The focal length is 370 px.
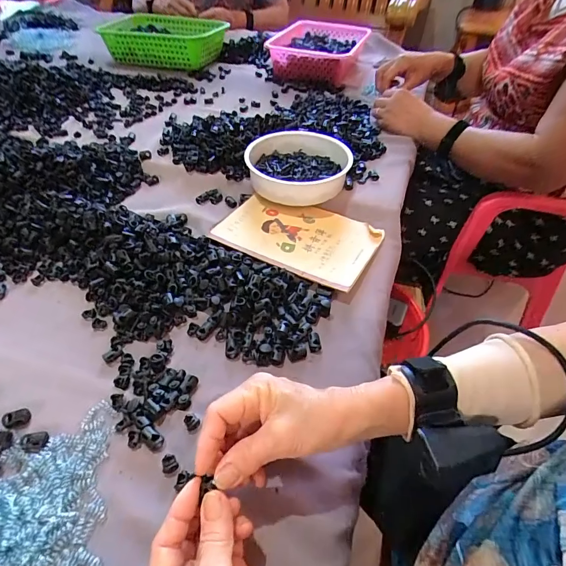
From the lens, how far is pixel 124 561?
27.1 centimetres

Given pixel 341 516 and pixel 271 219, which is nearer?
pixel 341 516

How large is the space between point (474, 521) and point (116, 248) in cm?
45.1

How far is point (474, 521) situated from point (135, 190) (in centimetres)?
61.1

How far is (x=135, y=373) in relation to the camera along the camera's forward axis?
0.372m

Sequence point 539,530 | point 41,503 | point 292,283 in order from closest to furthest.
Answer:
point 539,530, point 41,503, point 292,283

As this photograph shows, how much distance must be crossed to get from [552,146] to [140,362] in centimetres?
65.9

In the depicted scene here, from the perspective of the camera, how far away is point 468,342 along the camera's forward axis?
1559 millimetres

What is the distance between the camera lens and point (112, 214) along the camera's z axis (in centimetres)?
48.5

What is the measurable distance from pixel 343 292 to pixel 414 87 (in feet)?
2.069

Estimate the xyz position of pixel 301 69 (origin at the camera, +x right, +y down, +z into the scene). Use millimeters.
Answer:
(46, -524, 916)

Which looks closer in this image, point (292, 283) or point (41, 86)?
point (292, 283)

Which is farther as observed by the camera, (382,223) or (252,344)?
(382,223)

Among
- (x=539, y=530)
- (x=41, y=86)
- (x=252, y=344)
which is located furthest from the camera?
(x=41, y=86)

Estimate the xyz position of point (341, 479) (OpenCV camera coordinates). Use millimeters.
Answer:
(49, 164, 311)

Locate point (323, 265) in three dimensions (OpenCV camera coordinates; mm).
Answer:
(53, -22, 480)

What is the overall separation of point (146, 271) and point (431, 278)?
2.022 feet

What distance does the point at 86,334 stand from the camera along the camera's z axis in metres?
0.409

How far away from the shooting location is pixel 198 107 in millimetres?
802

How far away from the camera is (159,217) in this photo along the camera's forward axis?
0.551 meters

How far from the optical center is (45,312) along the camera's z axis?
42.8 centimetres

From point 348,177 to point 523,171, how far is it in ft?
0.954

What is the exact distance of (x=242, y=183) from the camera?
0.599 meters
